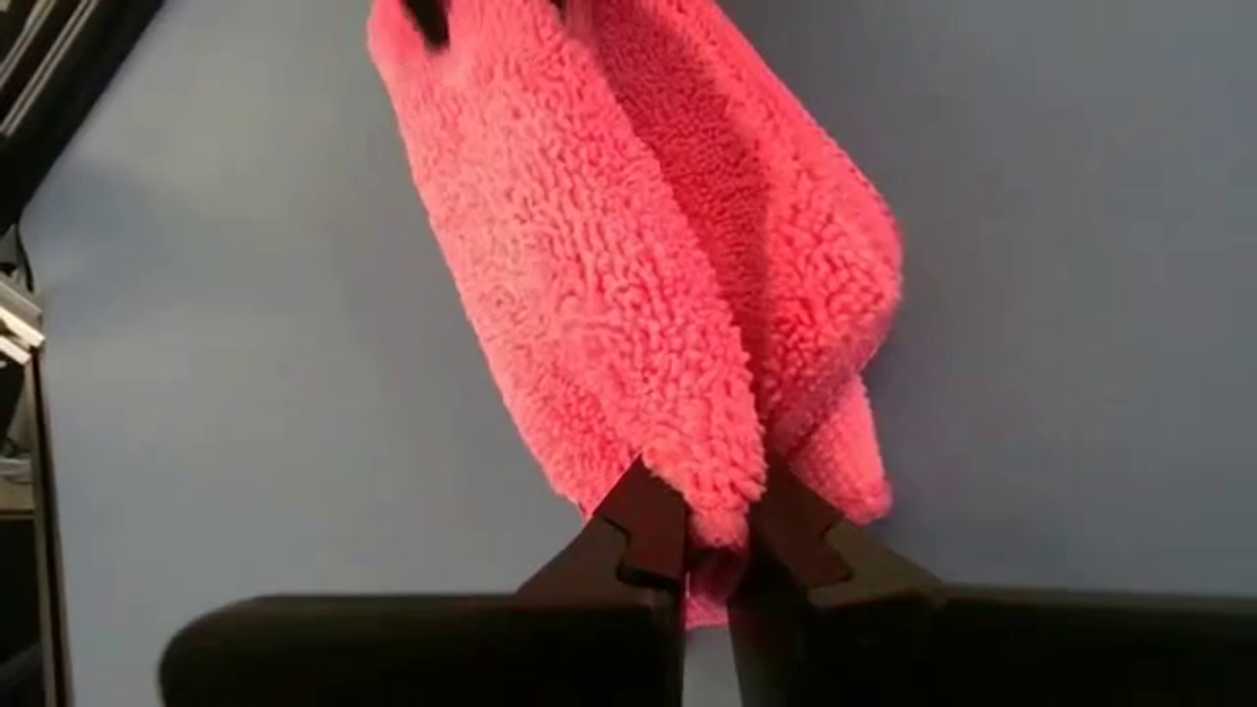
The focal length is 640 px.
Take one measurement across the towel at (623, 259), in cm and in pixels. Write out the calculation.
True size ~ 7.6 cm
Edge pixels: (469, 320), (857, 169)
Apparent size = sqrt((857 - 469)**2 + (320 - 169)**2) = 416 px
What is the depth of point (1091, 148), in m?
0.102
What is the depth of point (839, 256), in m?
0.100
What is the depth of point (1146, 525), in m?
0.090
